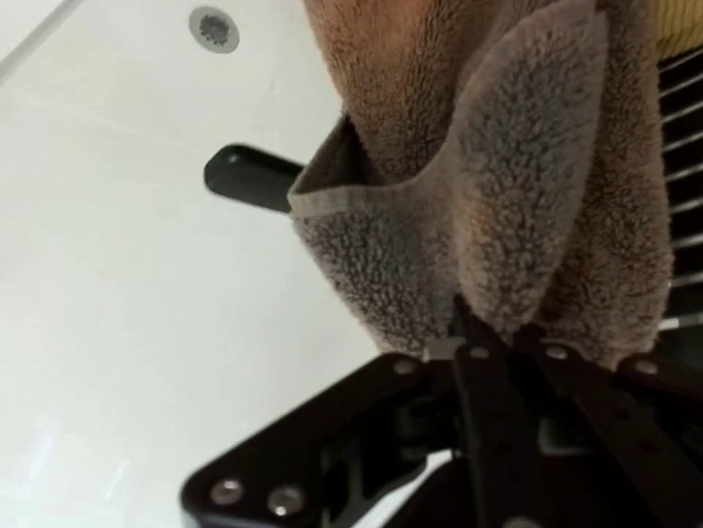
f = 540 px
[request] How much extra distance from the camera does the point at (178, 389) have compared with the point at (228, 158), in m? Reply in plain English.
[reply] 0.772 m behind.
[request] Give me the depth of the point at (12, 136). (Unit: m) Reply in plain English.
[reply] Around 1.388 m.
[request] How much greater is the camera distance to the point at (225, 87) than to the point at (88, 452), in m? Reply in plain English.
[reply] It's 0.292 m farther away.
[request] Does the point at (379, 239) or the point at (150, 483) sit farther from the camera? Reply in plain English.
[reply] The point at (150, 483) is more distant.
